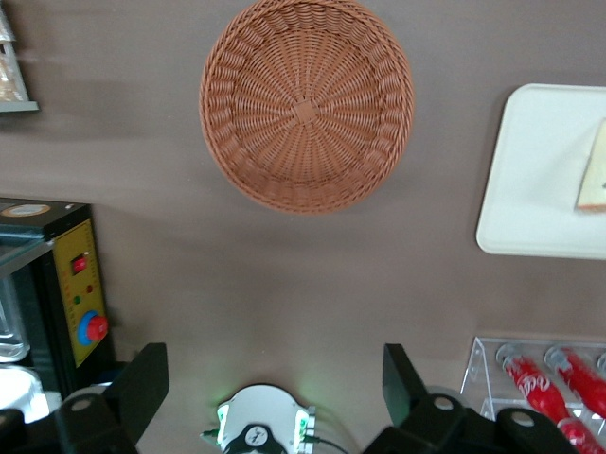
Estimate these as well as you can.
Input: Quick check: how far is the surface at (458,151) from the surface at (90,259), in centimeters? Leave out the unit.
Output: 63.0
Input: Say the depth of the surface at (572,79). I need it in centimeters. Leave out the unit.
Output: 52.8
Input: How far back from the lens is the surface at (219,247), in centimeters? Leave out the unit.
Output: 64.3
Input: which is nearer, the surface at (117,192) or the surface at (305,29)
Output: surface at (305,29)
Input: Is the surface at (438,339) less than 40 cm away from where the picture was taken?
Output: no
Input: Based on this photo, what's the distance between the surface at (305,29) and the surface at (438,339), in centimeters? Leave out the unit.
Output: 57.9
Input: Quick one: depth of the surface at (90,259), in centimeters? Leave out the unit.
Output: 62.0
